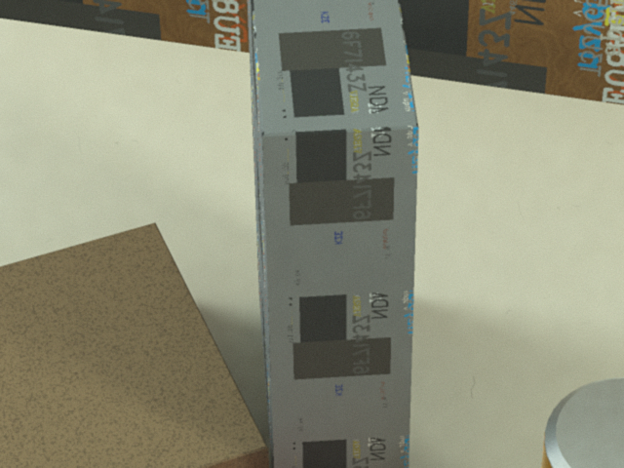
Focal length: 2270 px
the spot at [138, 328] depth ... 1007 mm.
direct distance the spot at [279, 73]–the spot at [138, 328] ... 205 mm.
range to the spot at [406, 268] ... 870 mm.
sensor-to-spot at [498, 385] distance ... 1045 mm.
